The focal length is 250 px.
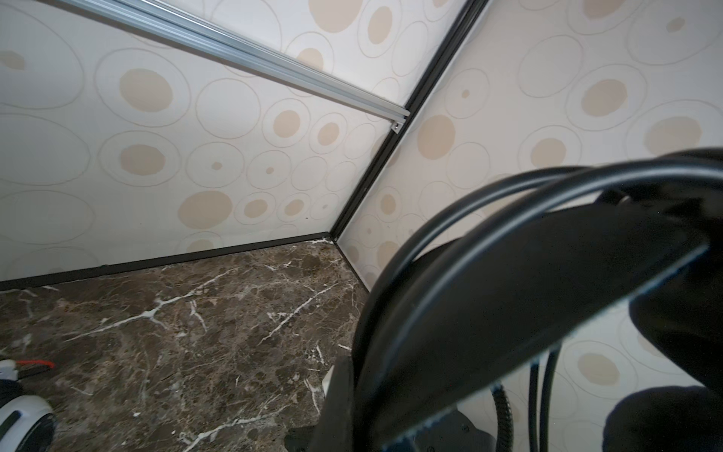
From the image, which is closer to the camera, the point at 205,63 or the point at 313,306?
the point at 205,63

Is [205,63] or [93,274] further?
[93,274]

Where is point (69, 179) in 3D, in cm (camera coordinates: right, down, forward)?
(-42.3, -6.4, 37.0)

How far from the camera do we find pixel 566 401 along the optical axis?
531 millimetres

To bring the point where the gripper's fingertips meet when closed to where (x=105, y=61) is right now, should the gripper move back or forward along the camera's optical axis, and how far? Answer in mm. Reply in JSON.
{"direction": "forward", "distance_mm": 214}

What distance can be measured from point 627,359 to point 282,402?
64.0 cm

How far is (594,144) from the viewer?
0.463 metres

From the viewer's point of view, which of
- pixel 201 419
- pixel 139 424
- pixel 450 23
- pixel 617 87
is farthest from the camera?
pixel 450 23

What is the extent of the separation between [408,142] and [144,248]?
2.187 feet

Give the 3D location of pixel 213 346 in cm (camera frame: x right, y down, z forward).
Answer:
(-26.8, 20.9, 46.9)

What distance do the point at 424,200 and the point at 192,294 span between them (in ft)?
1.908

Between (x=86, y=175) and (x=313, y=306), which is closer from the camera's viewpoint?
(x=86, y=175)

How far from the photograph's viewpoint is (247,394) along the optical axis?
44.7 cm

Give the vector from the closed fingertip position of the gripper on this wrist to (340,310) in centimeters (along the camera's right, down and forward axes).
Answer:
(-4.6, 16.0, 57.7)

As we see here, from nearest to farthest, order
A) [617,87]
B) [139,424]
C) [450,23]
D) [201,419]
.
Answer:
[139,424]
[201,419]
[617,87]
[450,23]

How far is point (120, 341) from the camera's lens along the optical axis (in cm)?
40.8

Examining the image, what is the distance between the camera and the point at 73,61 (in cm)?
29.4

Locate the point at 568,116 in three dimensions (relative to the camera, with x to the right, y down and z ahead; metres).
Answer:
(0.403, -0.196, 0.485)

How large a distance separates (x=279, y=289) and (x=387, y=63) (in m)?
0.546

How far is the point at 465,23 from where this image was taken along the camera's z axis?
1.876 feet

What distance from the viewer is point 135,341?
1.370ft

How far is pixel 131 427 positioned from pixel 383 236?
64.0 centimetres

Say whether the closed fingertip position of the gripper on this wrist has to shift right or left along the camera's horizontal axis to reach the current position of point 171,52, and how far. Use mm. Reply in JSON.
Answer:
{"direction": "left", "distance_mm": 248}

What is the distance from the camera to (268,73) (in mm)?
392

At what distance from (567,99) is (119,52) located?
0.714m

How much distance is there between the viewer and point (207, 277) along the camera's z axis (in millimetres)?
551

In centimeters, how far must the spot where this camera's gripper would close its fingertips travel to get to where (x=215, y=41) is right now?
41.3
